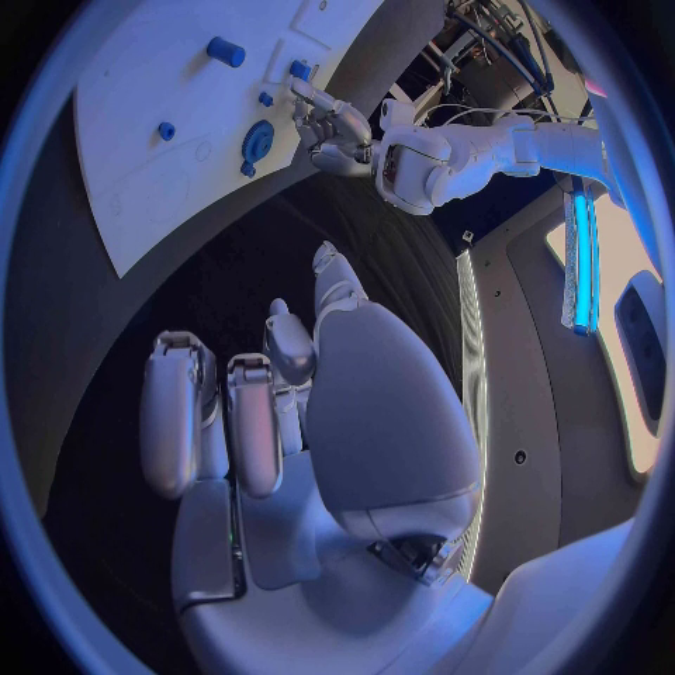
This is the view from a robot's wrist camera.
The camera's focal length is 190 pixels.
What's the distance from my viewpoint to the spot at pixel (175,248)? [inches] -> It's about 9.4 in away.
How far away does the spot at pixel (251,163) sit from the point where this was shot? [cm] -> I'd say 24.4 cm.
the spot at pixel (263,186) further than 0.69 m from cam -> No.
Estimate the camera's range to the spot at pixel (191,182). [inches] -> Depth: 6.9 in.
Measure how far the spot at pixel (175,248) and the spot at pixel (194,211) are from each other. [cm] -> Straight line: 6.8 cm.
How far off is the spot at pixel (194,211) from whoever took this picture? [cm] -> I'd estimate 21.7 cm.
